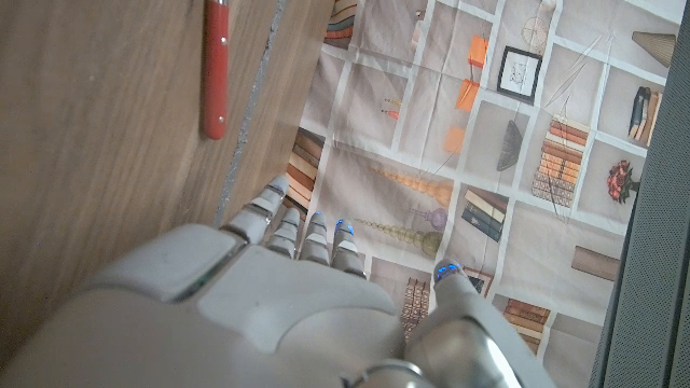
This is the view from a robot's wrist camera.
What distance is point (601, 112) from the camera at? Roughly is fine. Approximately 56 centimeters.
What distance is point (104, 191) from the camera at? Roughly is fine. Approximately 12 centimeters.
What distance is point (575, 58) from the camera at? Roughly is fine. Approximately 56 centimeters.
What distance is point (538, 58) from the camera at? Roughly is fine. Approximately 55 centimeters.
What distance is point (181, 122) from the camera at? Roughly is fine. Approximately 16 centimeters.
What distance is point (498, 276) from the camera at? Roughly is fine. Approximately 55 centimeters.
